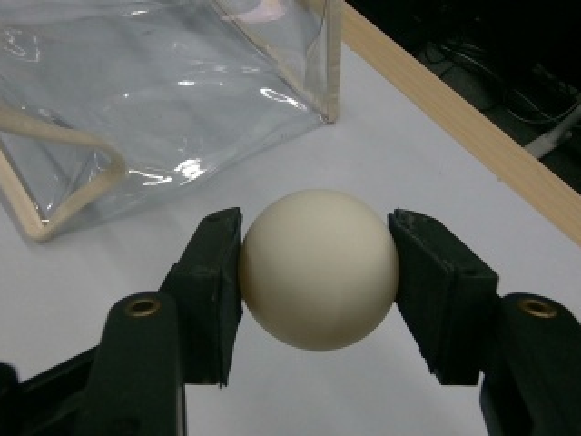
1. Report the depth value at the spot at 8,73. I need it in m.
About 0.295 m
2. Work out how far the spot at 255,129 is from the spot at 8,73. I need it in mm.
About 192 mm
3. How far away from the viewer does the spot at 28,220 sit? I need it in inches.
About 9.0 in
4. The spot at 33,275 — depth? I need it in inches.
About 8.6 in
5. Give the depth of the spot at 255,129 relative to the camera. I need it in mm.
About 320 mm
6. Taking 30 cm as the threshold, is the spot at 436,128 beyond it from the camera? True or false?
True
